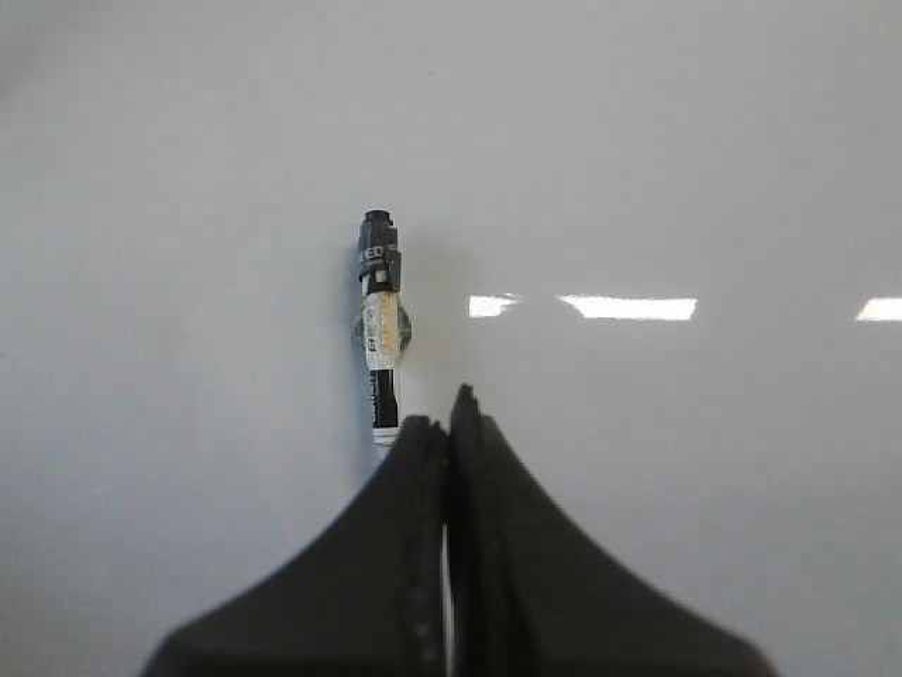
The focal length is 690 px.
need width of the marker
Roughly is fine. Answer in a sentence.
I'd estimate 2 centimeters.

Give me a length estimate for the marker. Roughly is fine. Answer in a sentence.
It's 12 centimeters long.

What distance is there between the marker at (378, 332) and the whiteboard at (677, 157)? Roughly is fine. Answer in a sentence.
It's about 19 centimeters.

